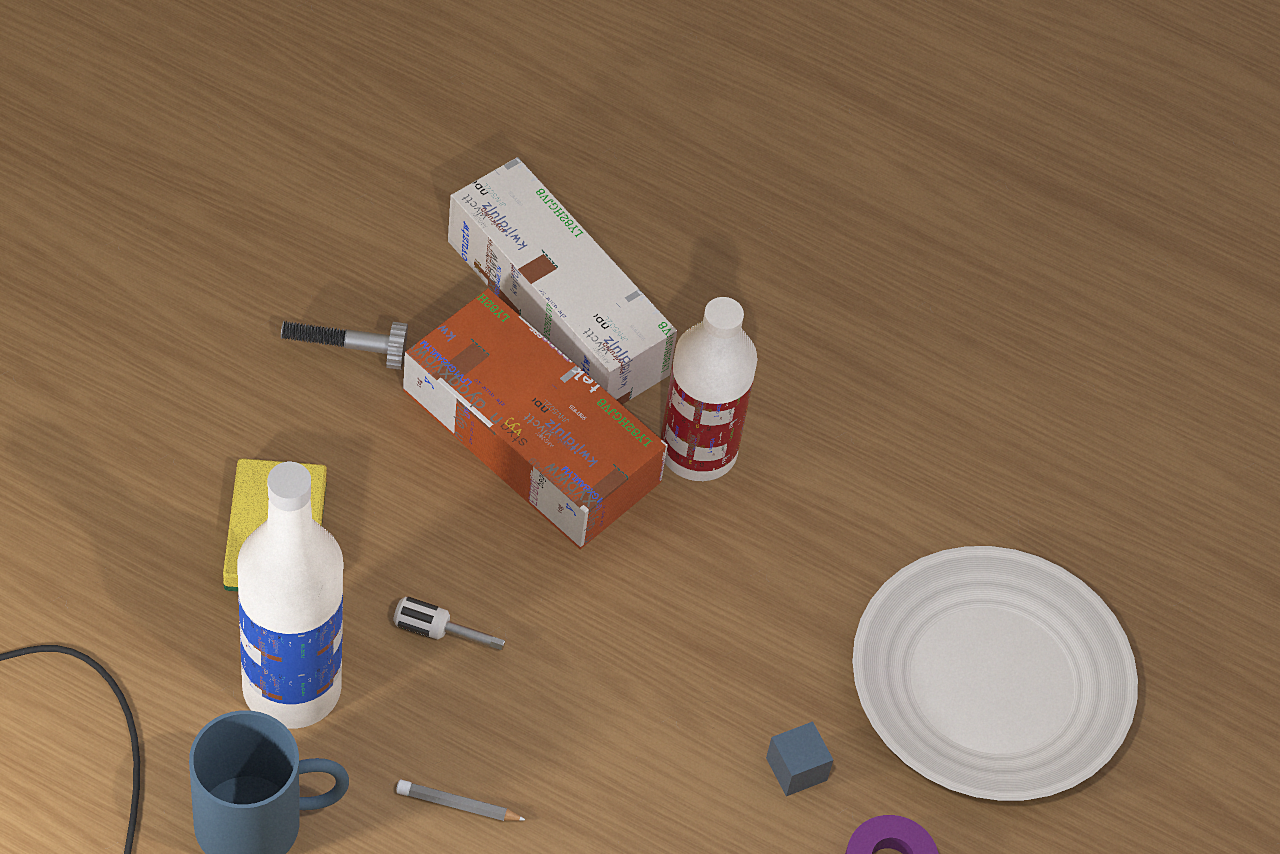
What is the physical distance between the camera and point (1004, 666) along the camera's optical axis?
252.5 centimetres

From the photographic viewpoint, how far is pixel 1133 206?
9.143 ft

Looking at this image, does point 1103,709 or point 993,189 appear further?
point 993,189

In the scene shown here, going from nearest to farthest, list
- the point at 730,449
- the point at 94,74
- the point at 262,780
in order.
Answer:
the point at 262,780 → the point at 730,449 → the point at 94,74

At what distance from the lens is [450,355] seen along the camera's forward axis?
2572 mm

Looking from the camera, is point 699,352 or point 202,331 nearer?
point 699,352

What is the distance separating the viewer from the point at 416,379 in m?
2.59

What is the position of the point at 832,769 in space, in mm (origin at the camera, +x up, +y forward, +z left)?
(-263, 2468, -148)

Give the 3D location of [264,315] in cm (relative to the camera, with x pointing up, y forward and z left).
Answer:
(9.2, 264.8, 31.0)

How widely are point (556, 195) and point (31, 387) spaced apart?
18.72 inches

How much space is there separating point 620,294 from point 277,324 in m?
0.29

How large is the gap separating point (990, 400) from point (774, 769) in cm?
39.9

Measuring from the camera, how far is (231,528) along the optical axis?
2509 mm

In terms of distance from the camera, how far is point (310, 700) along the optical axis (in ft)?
7.93

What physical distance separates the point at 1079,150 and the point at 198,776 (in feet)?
3.22

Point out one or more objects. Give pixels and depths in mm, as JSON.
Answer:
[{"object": "plate", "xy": [995, 673], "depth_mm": 2521}, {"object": "box", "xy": [534, 418], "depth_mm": 2547}]

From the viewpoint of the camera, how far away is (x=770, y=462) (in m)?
2.61

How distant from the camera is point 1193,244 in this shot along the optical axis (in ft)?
9.09
